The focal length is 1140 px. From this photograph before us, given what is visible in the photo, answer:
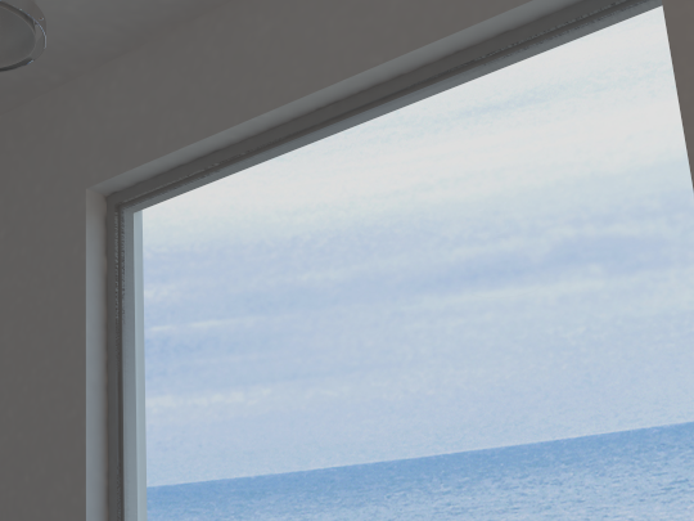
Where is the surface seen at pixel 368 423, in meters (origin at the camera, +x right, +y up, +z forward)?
(0.07, -0.51, 3.57)

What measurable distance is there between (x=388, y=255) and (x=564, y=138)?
0.69 metres

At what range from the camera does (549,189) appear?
11.1ft

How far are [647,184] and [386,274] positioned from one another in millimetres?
904

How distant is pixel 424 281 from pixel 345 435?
554 millimetres

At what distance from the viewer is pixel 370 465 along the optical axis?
3.53m

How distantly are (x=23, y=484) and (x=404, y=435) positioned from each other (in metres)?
1.64

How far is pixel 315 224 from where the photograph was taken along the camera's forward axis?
3907mm

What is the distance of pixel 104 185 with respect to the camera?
4478 mm

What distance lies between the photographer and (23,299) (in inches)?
180

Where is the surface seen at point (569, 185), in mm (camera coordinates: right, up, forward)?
(657, 219, 3341)

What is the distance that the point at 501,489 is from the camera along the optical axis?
10.6 feet

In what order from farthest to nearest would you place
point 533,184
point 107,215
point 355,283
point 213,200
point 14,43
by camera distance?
point 107,215 → point 213,200 → point 355,283 → point 533,184 → point 14,43

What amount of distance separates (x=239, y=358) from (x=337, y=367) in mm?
433

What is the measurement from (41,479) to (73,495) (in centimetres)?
20

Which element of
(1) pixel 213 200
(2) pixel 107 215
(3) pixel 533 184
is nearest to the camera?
(3) pixel 533 184

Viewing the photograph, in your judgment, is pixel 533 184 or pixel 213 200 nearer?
pixel 533 184

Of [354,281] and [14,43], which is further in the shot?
[354,281]

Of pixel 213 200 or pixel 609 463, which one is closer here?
pixel 609 463

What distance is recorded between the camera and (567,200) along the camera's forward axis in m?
3.33

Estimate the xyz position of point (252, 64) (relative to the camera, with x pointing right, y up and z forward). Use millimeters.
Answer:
(-331, 687, 4094)

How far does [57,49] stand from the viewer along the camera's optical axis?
14.7 ft

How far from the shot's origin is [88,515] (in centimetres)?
406
